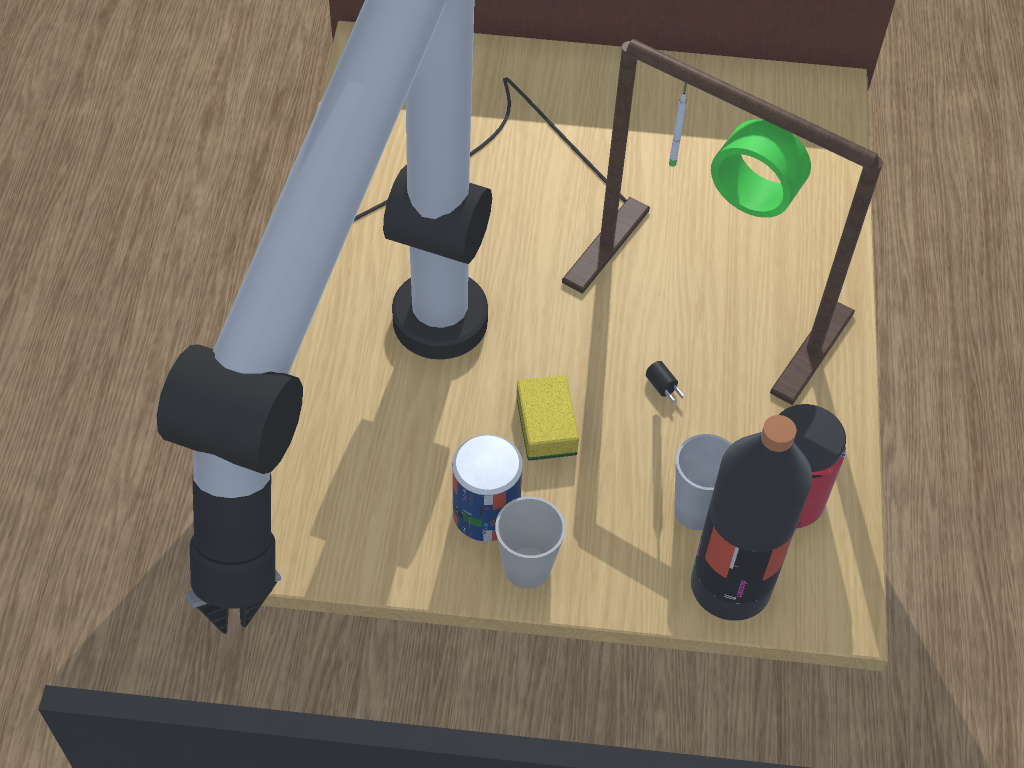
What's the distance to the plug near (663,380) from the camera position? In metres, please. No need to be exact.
1.8 meters
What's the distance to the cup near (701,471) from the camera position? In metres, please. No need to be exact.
1.7 meters
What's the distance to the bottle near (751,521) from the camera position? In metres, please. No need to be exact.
1.5 meters
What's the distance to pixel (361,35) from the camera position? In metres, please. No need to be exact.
1.3 meters
